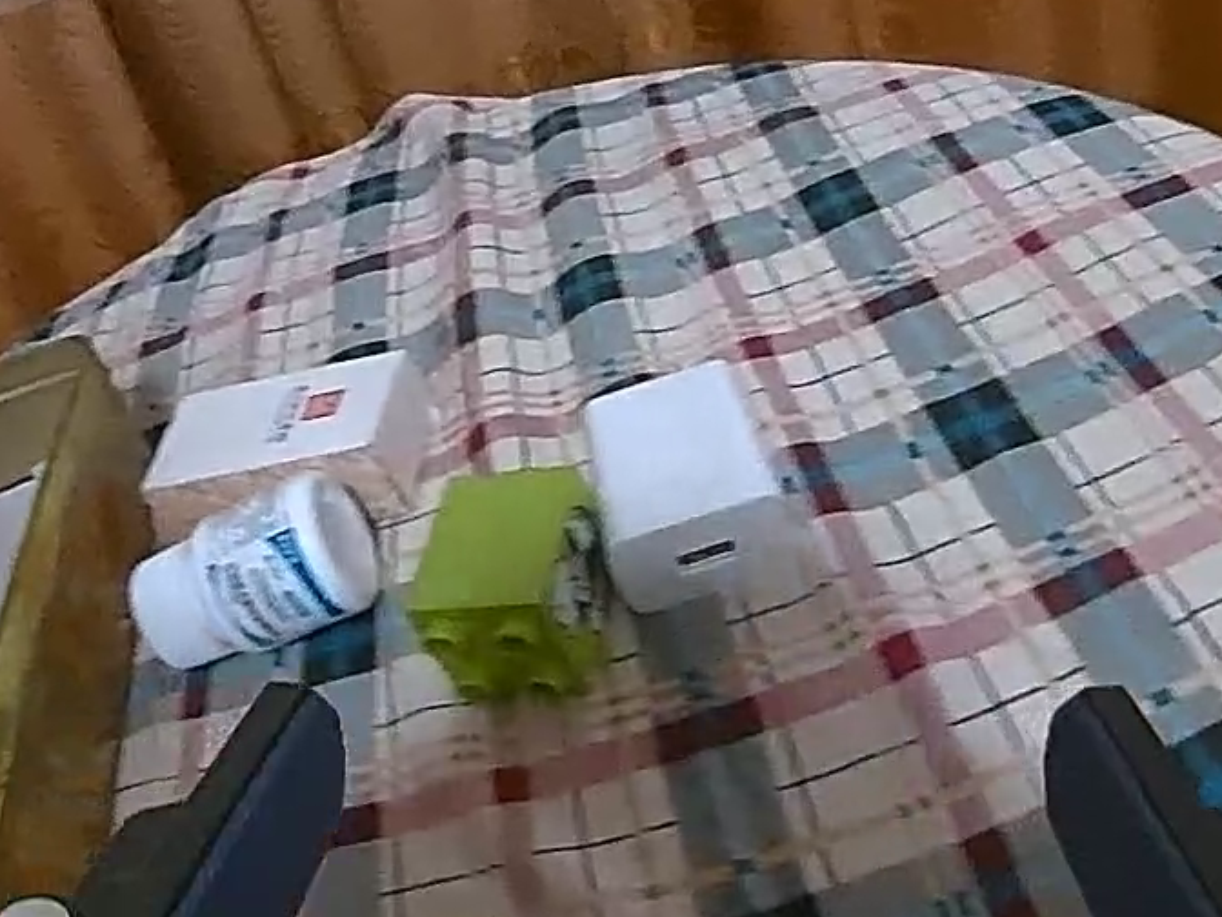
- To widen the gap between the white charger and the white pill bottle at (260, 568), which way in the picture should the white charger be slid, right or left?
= right
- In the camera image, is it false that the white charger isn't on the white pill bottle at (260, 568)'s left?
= no
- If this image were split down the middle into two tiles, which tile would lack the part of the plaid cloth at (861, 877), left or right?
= left
